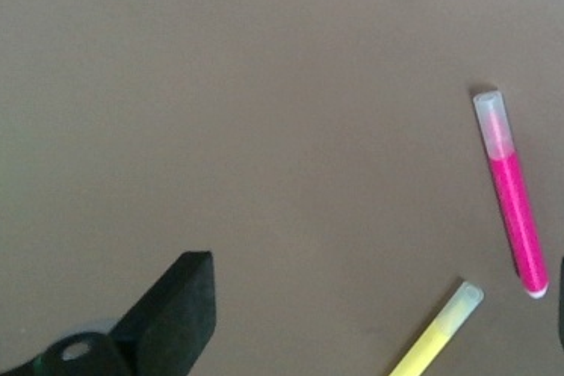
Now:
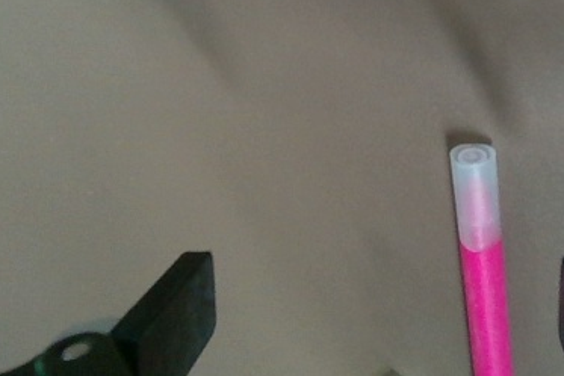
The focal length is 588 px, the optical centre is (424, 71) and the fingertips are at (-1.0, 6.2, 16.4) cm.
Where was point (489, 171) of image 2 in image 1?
[498, 104]
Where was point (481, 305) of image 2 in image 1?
[510, 200]
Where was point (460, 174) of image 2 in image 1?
[480, 108]
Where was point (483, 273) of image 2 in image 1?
[507, 175]
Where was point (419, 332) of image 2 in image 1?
[473, 239]
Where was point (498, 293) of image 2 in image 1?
[521, 190]
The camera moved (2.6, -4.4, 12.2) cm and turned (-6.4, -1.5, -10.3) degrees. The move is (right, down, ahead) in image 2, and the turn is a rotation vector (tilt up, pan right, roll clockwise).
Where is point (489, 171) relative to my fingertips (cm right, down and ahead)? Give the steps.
In image 1: (498, 104)
Lens distortion: small
Corrected for the turn = (498, 104) rotated by (6.4, 1.5, 10.3) degrees = (512, 53)
Disparity in y = 53 − 171 = -118 px
Pixels from centre = 53 − 71 = -18 px
Depth = (focal length × move down − pixels from centre × move ahead) ÷ disparity = (588 × (-4.4) − (-18) × 12.2) ÷ (-118) = (-2587.2 − (-219.6)) ÷ (-118) = -2367.6 ÷ (-118) = 20.1 cm
Right of the camera = (x − centre x) × depth ÷ focal length = (489 − 424) × 20.1 ÷ 588 = 2.2 cm
Down from the camera = (y − centre y) × depth ÷ focal length = (171 − 71) × 20.1 ÷ 588 = 3.4 cm
From the fingertips = (right, down, depth) − fingertips = (2.2, 3.4, 20.1) − (-1.0, 6.2, 16.4) = (3.2, -2.8, 3.7) cm
If I closed now, would that point be between the fingertips? no
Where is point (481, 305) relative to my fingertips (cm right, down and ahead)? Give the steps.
In image 1: (510, 200)
Lens distortion: small
Corrected for the turn = (510, 200) rotated by (6.4, 1.5, 10.3) degrees = (506, 148)
Disparity in y = 148 − 305 = -157 px
Pixels from centre = 148 − 71 = 77 px
Depth = (focal length × move down − pixels from centre × move ahead) ÷ disparity = (588 × (-4.4) − 77 × 12.2) ÷ (-157) = (-2587.2 − 939.4) ÷ (-157) = -3526.6 ÷ (-157) = 22.5 cm
Right of the camera = (x − centre x) × depth ÷ focal length = (481 − 424) × 22.5 ÷ 588 = 2.2 cm
Down from the camera = (y − centre y) × depth ÷ focal length = (305 − 71) × 22.5 ÷ 588 = 9.0 cm
From the fingertips = (right, down, depth) − fingertips = (2.2, 9.0, 22.5) − (-1.0, 6.2, 16.4) = (3.2, 2.8, 6.1) cm
If I closed now, would that point be between the fingertips? no
